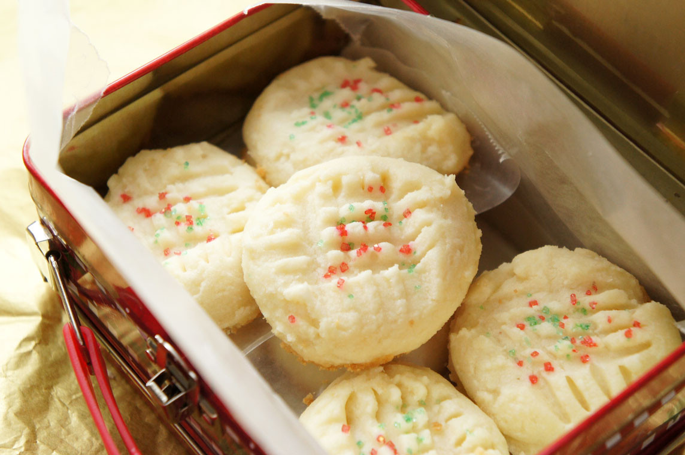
Q1. 8.6cm of clearance, enough for the round shortbread cookie at <360, 259>? Answer yes or no.
A1. Yes.

Q2. Work out how far the metal latch at <172, 380> is from the camera's viewpoint. Use cm. Tell me briefly.
A2. 22.4cm, roughly.

Q3. What distance is the round shortbread cookie at <360, 259> from the camera at, in cm? Tell me briefly.
A3. Estimated at 24.7cm.

Q4. how far is the metal latch at <172, 380> from the round shortbread cookie at <360, 259> in real life
Use cm. Tell me briefly.
A4. They're about 5.4cm apart.

